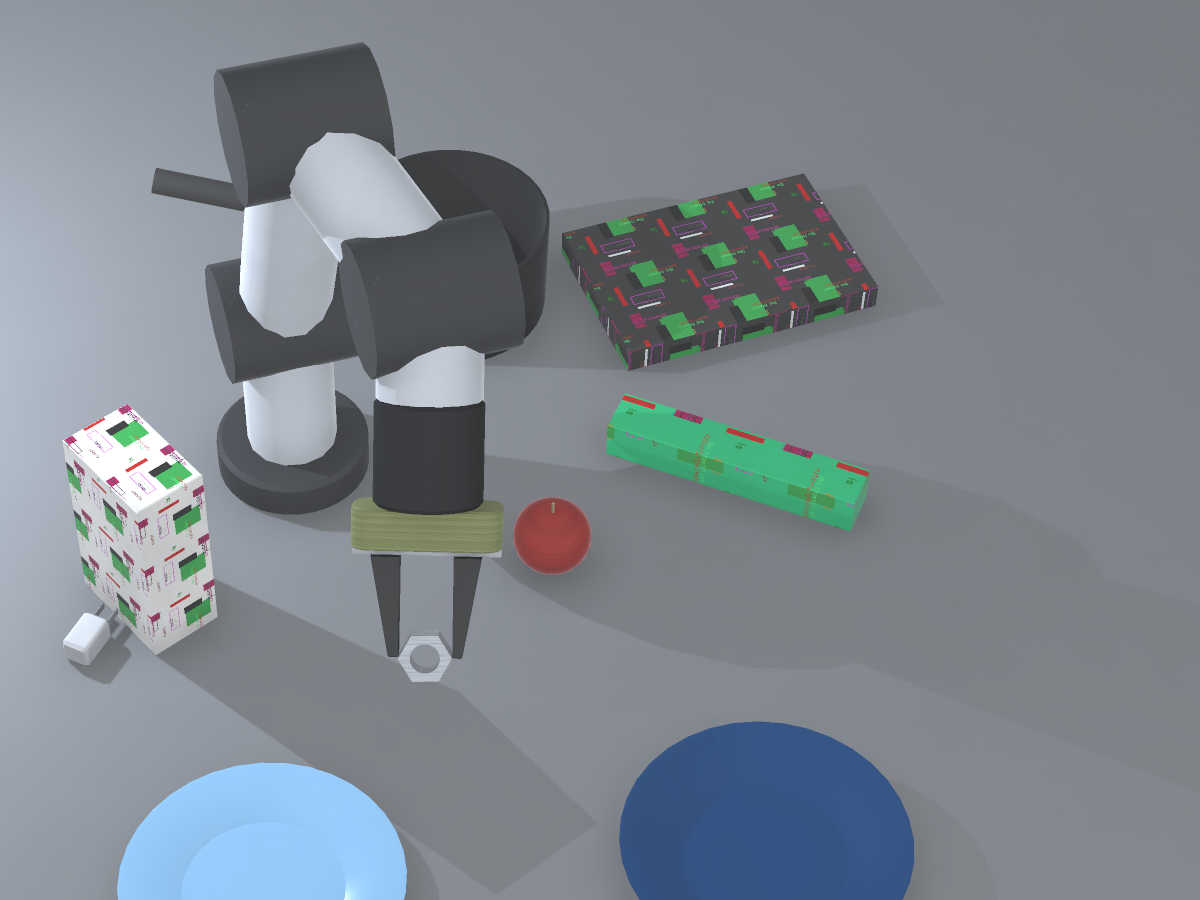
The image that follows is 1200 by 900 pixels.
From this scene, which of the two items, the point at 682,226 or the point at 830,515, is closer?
the point at 830,515

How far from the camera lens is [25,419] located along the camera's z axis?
7.627 feet

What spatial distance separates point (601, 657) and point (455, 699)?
0.394ft

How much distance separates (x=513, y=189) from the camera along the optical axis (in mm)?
2429

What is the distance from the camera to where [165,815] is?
6.704 ft

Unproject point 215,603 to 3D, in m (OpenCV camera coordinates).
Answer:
(-0.299, 0.119, 2.176)

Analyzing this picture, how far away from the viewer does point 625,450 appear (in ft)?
7.569

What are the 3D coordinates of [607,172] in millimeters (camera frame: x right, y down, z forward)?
(7, -254, 2555)

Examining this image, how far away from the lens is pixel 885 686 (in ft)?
7.103

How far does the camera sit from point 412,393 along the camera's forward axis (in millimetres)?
1838

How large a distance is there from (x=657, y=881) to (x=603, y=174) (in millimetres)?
777

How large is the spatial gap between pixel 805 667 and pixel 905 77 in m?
0.726

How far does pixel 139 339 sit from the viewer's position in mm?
2392

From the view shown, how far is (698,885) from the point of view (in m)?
2.031

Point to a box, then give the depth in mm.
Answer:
(717, 271), 2436 mm

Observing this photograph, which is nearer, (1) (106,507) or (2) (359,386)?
(1) (106,507)

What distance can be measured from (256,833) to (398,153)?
2.488 ft

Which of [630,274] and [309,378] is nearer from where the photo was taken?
[309,378]
